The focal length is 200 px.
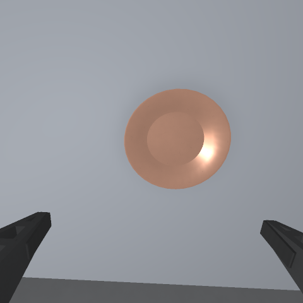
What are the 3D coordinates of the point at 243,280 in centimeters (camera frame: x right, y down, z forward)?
(19.6, 27.4, 44.5)

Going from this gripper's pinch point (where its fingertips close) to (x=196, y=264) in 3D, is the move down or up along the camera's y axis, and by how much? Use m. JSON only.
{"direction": "down", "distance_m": 0.209}

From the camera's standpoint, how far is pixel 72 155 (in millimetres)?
350

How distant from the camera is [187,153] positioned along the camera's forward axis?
0.340m

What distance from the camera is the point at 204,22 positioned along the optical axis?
0.277 m

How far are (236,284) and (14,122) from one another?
549 millimetres

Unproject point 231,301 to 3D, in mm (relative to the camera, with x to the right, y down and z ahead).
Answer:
(225, 425, 590)

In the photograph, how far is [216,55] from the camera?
11.44 inches

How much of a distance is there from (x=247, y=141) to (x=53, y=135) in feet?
1.052

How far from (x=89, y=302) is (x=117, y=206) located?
0.402 m

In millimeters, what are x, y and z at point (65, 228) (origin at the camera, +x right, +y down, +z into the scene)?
(-178, 161, 410)

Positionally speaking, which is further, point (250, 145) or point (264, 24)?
point (250, 145)

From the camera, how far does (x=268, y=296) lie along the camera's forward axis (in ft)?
1.987

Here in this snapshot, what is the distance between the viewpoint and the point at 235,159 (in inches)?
13.64

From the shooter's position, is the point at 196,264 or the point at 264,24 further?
the point at 196,264

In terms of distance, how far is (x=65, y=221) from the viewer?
403mm

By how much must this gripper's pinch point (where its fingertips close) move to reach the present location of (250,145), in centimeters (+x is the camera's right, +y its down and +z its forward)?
(15.6, -3.9, 25.2)

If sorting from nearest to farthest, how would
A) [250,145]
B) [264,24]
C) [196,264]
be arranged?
[264,24]
[250,145]
[196,264]

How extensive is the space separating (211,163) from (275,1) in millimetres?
229

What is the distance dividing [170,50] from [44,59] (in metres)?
0.188

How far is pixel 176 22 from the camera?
277 millimetres

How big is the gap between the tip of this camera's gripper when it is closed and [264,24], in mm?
311

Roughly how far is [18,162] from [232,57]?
395mm

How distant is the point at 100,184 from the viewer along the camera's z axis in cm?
36.9

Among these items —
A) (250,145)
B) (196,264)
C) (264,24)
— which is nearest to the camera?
(264,24)
